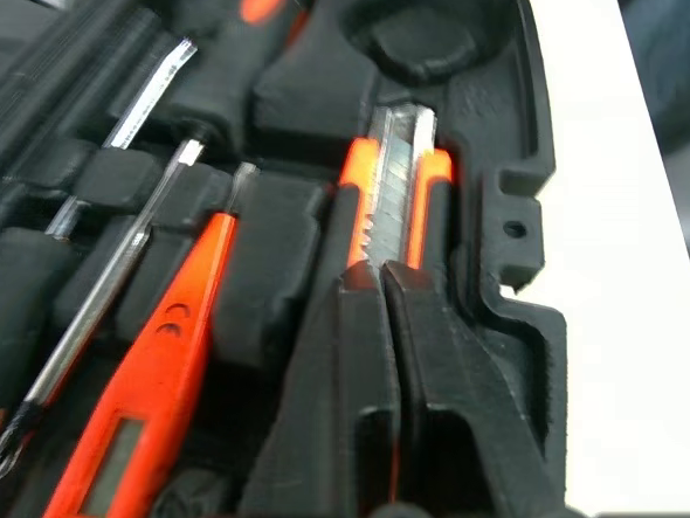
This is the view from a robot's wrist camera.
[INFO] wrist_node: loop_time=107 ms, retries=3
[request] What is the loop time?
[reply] 107 ms
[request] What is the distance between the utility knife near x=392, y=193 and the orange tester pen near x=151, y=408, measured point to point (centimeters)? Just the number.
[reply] 7.4
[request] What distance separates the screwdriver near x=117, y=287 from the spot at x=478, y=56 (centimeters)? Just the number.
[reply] 13.0
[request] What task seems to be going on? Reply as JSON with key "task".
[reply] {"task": "gripping or placing a tool in a black tool case"}
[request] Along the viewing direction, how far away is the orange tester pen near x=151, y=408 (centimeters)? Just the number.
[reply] 8.2
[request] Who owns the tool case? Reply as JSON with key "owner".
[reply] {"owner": "can't tell from the photo"}
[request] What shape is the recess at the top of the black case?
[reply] Round
